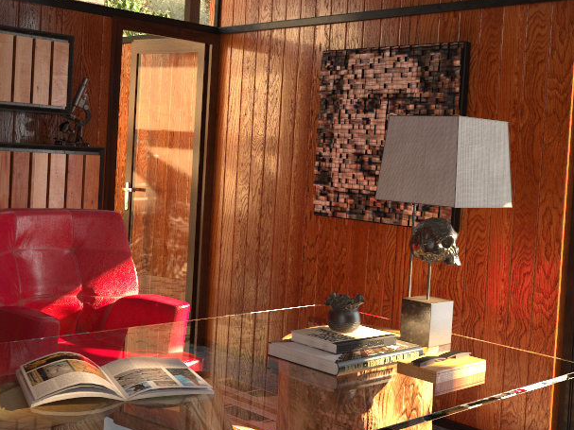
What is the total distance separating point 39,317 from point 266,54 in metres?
2.52

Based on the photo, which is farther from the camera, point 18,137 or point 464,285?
point 18,137

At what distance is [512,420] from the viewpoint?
365cm

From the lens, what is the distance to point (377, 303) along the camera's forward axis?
4.21 meters

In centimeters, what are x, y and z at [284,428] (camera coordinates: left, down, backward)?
(1, 46, -182)

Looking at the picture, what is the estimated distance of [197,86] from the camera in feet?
17.0

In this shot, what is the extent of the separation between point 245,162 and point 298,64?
2.27ft

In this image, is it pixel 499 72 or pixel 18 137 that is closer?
pixel 499 72

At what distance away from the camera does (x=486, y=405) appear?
12.3 ft

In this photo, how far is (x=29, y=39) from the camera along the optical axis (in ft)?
13.0

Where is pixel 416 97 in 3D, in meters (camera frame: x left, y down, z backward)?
(-0.61, -0.55, -3.93)

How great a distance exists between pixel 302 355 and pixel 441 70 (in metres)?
1.94

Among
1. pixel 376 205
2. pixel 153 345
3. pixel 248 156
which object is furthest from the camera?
pixel 248 156

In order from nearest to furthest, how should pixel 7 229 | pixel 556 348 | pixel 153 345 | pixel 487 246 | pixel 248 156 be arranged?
1. pixel 153 345
2. pixel 7 229
3. pixel 556 348
4. pixel 487 246
5. pixel 248 156

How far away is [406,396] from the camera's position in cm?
210

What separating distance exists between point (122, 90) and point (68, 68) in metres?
1.79

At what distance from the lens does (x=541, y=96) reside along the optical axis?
3518 millimetres

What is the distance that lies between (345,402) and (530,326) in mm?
1788

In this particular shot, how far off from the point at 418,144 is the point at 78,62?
251cm

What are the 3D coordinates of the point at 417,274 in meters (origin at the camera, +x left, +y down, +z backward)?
(-0.63, 0.29, -4.02)

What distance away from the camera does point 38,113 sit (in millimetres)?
4274

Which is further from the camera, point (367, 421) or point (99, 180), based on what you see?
point (99, 180)

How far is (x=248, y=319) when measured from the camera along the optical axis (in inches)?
117
